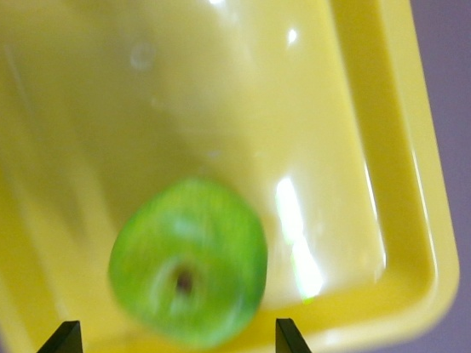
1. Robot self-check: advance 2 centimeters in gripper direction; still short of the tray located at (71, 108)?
yep
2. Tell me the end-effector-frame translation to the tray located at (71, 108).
left by 67 millimeters, then up by 114 millimeters, then forward by 49 millimeters
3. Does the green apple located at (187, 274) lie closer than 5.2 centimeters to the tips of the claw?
yep
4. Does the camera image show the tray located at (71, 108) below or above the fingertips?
above
